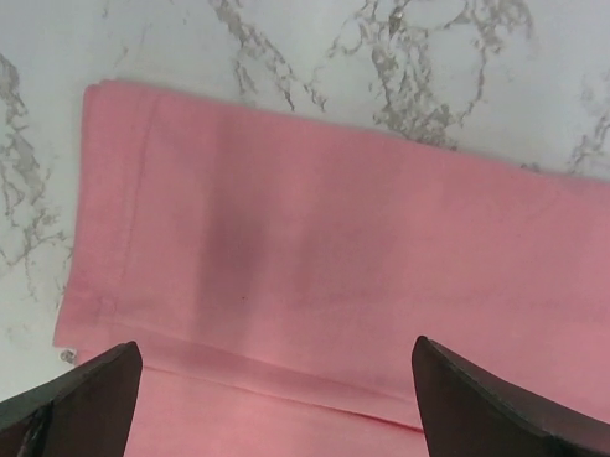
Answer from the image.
aligned with the stitched hem at (112, 218) within 3.1 cm? (yes/no) No
